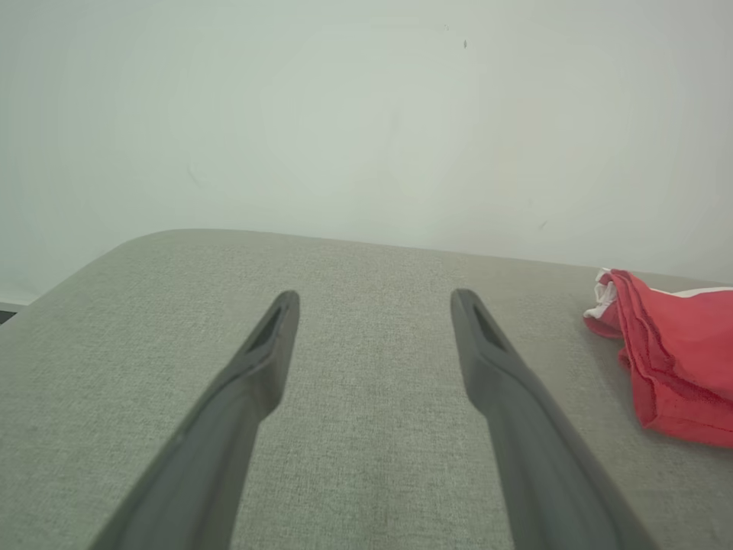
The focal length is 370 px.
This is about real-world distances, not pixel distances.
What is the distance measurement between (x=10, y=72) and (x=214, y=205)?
35.5 cm

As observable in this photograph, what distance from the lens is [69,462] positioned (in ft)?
0.64

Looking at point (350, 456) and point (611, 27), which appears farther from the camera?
point (611, 27)

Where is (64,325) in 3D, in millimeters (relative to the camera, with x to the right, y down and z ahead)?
(-247, 41, 296)

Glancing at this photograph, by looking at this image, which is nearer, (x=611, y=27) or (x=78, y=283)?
(x=78, y=283)

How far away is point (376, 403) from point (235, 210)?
49.5 cm

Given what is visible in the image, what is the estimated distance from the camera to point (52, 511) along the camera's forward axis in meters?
0.17

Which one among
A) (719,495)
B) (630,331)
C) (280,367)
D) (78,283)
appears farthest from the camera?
(78,283)

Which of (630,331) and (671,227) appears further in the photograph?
(671,227)

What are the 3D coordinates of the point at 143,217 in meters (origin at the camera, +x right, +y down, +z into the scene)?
(-0.385, -0.100, 0.643)

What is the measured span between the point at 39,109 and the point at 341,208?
49.8cm

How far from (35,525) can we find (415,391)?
8.45 inches

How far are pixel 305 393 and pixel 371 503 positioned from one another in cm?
8.1

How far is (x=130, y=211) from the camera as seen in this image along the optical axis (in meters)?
0.64

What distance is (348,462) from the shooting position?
8.01 inches

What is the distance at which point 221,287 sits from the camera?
0.35 metres

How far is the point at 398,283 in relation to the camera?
0.37m

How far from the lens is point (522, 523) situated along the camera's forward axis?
0.06m

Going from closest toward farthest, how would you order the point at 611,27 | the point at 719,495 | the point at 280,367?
1. the point at 280,367
2. the point at 719,495
3. the point at 611,27

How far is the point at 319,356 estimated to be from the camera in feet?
0.89

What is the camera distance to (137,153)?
595mm

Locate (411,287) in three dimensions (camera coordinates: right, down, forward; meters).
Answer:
(0.046, 0.013, 0.368)

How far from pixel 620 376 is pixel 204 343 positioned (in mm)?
318
